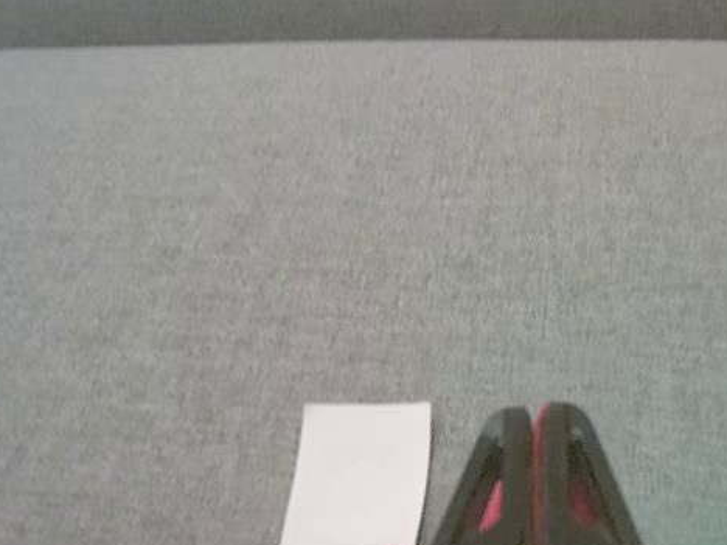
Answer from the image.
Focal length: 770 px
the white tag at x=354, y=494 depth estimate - 13.9 centimetres
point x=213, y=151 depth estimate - 21.9 centimetres
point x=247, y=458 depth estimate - 15.0 centimetres
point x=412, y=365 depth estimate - 15.6 centimetres
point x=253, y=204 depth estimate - 19.9 centimetres
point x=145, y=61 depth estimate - 26.3 centimetres
